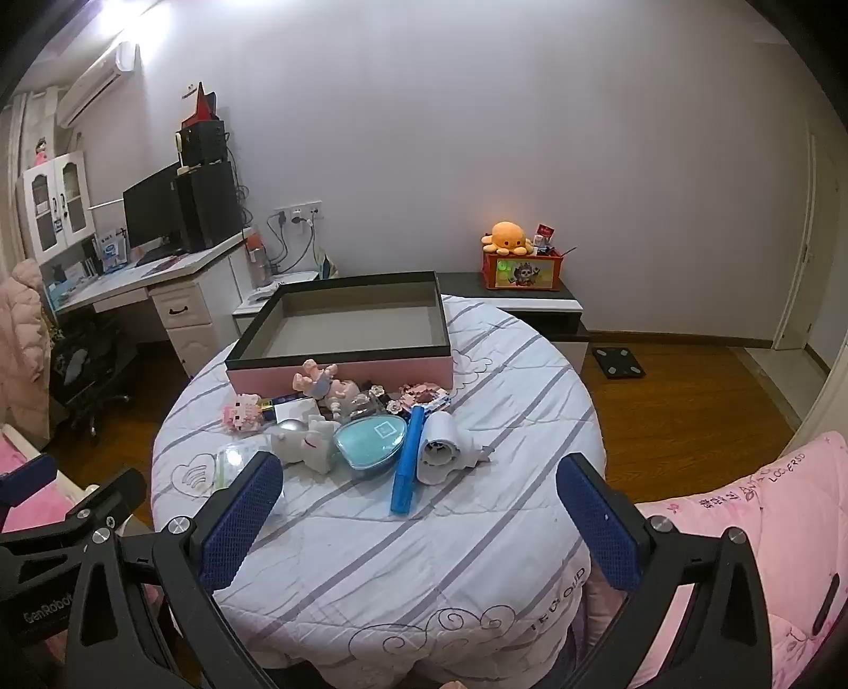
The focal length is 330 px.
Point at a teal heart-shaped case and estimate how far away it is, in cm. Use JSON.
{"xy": [371, 440], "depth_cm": 29.2}
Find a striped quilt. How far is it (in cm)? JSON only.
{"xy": [467, 557], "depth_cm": 21.9}
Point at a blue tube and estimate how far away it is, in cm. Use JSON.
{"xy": [408, 461], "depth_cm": 27.5}
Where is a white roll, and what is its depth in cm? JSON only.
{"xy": [443, 448], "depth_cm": 28.9}
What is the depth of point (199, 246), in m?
1.11
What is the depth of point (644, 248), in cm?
134.1
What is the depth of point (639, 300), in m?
1.51
